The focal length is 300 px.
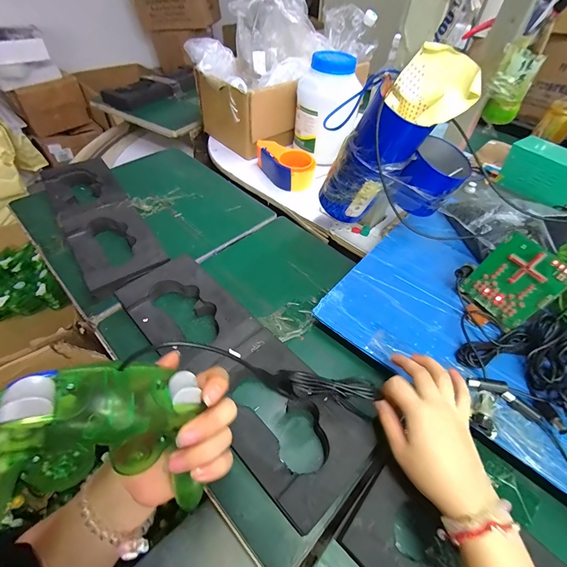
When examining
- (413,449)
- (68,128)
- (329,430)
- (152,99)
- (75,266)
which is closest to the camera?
(413,449)

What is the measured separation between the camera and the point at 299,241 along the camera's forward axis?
0.586m

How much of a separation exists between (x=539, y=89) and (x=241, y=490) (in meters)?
2.455

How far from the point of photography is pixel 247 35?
0.733 meters

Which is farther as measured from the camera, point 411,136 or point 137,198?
point 137,198

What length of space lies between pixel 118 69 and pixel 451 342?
7.958 feet

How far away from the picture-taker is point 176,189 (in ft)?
2.244

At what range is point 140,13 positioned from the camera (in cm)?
171.3

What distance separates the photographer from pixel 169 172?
712 millimetres

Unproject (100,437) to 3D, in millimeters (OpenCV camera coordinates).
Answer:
(-108, 91, 179)

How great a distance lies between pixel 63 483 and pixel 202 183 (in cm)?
60.6

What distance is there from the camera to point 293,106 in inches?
28.86

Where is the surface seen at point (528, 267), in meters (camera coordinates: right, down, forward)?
(0.315, -0.021, 0.392)

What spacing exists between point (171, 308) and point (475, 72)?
505mm

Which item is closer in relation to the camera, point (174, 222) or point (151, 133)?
point (174, 222)

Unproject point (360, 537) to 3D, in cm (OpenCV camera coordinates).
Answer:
(7.1, 23.5, 28.2)

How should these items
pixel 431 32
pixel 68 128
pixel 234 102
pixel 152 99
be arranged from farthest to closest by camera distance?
pixel 68 128
pixel 152 99
pixel 234 102
pixel 431 32

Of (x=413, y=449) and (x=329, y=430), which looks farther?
(x=329, y=430)

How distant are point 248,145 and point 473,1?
496 millimetres

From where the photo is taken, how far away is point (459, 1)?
0.358 meters

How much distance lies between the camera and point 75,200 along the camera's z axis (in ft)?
2.056

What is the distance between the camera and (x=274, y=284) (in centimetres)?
52.0

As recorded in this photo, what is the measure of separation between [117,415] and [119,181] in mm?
638
